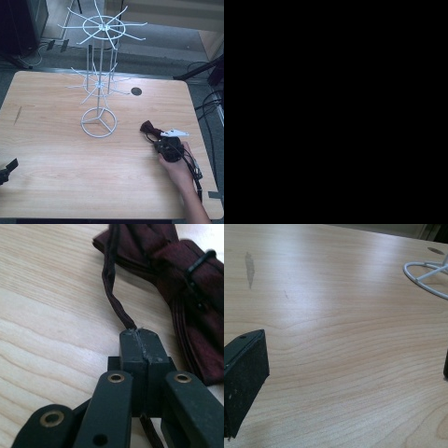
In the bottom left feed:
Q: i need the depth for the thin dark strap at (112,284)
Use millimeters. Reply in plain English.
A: Along the camera's viewing axis, the thin dark strap at (112,284) is 130 mm out.
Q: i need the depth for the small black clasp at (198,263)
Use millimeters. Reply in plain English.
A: Along the camera's viewing axis, the small black clasp at (198,263) is 90 mm out.
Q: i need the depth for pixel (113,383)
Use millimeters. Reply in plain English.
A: Along the camera's viewing axis, pixel (113,383) is 66 mm out.
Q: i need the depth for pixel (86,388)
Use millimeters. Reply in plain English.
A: Along the camera's viewing axis, pixel (86,388) is 109 mm out.
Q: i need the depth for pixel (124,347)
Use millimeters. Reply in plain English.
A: Along the camera's viewing axis, pixel (124,347) is 83 mm out.
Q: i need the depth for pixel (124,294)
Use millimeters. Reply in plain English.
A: Along the camera's viewing axis, pixel (124,294) is 131 mm out.
